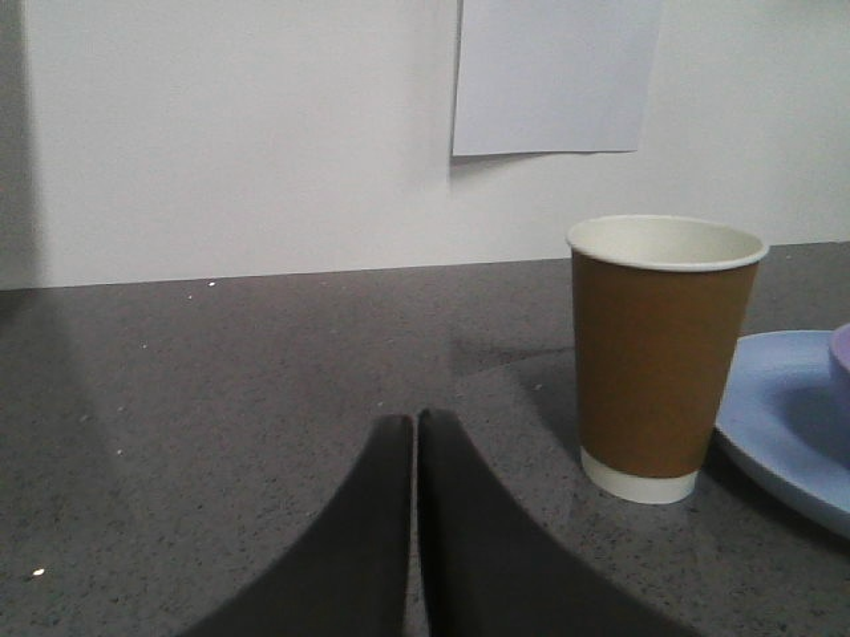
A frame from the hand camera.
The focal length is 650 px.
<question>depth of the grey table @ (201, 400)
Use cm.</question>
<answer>40.4 cm from the camera.</answer>
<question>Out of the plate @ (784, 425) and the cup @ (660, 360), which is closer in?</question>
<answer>The nearer one is the cup.</answer>
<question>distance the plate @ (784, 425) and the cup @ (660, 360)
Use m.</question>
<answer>~0.131 m</answer>
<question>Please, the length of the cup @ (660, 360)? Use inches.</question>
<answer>About 5.6 in, I think.</answer>
